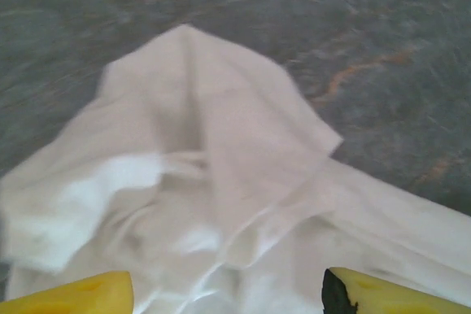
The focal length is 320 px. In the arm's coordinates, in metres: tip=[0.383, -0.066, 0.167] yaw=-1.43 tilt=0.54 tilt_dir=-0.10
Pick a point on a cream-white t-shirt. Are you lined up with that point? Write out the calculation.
Cream-white t-shirt: pixel (211, 175)
Spot straight below the gripper: (205, 236)
Gap right in the image ≈ 0.004 m
Gap up in the image ≈ 0.037 m
Image right, in the arm's axes = (cos(yaw), sin(yaw)) = (cos(-1.43), sin(-1.43)) = (0.140, -0.990)
Image up, in the arm's axes = (-sin(yaw), cos(yaw)) = (0.990, 0.140)
Move = gap right · image right + gap up · image up = 0.004 · (0.140, -0.990) + 0.037 · (0.990, 0.140) = (0.037, 0.001) m
Goal = tip + move = (0.383, -0.066) + (0.037, 0.001) = (0.420, -0.065) m
Distance to move = √(0.037² + 0.001²) = 0.037 m
Lined up (within 0.02 m)? 0.037 ≥ 0.02, so no
